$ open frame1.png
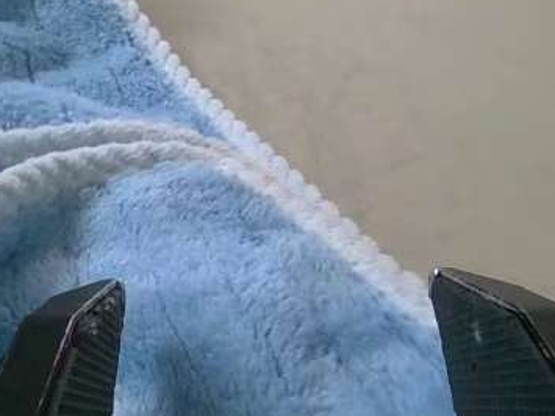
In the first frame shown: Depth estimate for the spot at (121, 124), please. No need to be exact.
about 139mm
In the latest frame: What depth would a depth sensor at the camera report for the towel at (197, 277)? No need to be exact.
about 113mm
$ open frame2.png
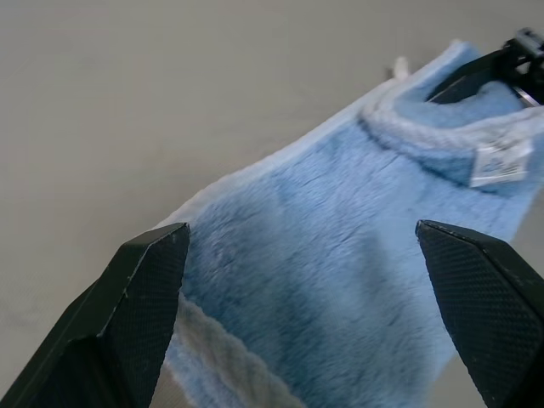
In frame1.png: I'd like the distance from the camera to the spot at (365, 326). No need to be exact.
about 112mm
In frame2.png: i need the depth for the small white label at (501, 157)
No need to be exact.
about 159mm
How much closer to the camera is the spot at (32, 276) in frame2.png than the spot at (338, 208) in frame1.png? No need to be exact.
36mm
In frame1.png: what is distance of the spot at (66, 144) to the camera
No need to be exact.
about 129mm
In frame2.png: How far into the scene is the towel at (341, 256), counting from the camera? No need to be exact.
about 131mm
